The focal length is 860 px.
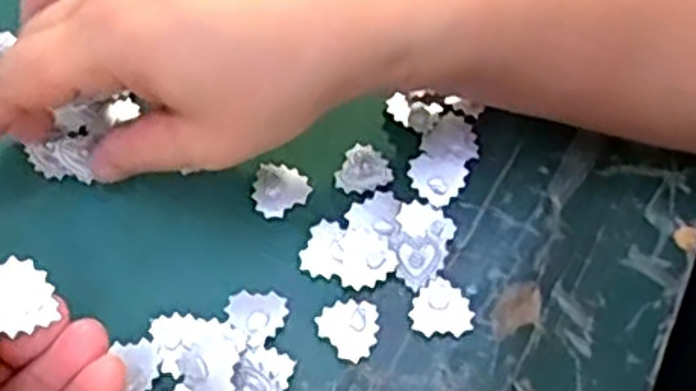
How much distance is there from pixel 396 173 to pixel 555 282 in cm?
6.6

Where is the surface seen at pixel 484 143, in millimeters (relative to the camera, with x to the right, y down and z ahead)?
(50, -19, 318)

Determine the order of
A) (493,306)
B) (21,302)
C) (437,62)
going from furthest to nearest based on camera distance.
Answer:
(493,306) > (437,62) > (21,302)

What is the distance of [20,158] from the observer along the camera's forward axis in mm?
307

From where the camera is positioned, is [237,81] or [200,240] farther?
[200,240]

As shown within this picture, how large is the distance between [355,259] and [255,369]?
0.05m

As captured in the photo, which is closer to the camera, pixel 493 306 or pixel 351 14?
pixel 351 14

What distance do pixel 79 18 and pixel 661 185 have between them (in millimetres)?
211

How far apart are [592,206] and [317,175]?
0.323 ft

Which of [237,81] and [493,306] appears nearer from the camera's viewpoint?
[237,81]

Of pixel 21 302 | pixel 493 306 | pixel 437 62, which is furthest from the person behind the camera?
pixel 493 306

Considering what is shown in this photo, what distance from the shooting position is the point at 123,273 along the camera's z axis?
29.0 cm

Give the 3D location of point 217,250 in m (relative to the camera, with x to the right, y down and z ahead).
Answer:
(-0.045, 0.019, 0.295)

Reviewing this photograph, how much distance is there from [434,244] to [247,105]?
8.6 centimetres

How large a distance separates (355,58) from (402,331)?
3.73 inches

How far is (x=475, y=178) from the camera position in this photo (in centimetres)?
31.2

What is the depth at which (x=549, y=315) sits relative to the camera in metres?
0.29

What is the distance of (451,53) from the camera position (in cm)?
25.3

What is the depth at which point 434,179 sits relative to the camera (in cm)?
30.9

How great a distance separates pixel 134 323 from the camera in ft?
0.93

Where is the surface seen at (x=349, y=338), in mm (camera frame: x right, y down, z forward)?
(0, 47, 285)

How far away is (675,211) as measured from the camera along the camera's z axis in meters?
0.32

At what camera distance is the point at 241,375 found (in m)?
0.27
